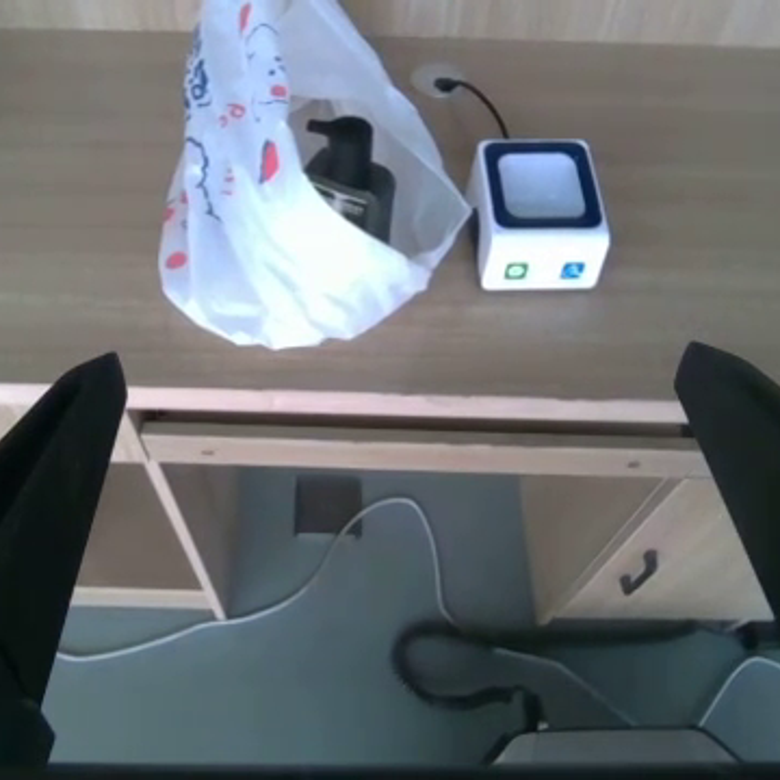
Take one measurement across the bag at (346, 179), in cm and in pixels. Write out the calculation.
True size ≈ 21.3 cm
Endpoints: (181, 158), (460, 195)
Apparent size = √((460 − 181)² + (195 − 158)²) = 281 px
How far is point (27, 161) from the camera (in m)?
0.65
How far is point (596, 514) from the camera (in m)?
0.86
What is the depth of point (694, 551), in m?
0.83
